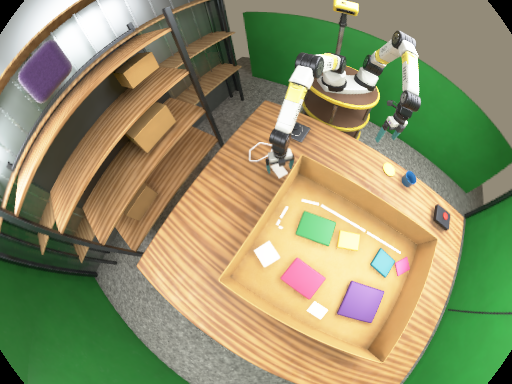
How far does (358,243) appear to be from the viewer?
2.543 feet

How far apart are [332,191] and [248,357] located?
96.9cm

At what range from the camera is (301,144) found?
104.2 centimetres

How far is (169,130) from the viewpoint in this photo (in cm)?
119.0

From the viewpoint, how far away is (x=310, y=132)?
1072 mm

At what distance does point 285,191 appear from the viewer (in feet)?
2.92

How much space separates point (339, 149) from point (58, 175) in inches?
77.55

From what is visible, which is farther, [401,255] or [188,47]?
[188,47]

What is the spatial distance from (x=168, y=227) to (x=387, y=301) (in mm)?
1265

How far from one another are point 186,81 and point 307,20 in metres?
1.49

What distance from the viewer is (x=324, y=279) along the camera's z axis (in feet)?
2.40

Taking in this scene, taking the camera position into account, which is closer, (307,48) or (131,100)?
(131,100)

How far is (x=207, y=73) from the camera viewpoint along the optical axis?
1.75 m

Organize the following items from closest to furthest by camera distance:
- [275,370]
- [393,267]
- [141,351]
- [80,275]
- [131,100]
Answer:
[275,370] → [393,267] → [131,100] → [141,351] → [80,275]

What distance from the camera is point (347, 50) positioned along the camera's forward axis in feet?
4.41

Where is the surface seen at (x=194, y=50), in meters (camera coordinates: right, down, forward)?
(-0.551, -1.267, 1.211)

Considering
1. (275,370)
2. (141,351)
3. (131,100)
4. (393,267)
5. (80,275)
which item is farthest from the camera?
(80,275)

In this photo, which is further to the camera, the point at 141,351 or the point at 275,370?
the point at 141,351

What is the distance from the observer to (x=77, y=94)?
49.5cm

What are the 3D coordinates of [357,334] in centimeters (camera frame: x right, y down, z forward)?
(50.6, 71.0, 60.4)

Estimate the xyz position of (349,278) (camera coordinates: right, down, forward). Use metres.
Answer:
(0.453, 0.419, 0.728)

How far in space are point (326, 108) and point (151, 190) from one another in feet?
5.02

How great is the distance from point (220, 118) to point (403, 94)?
2070 mm
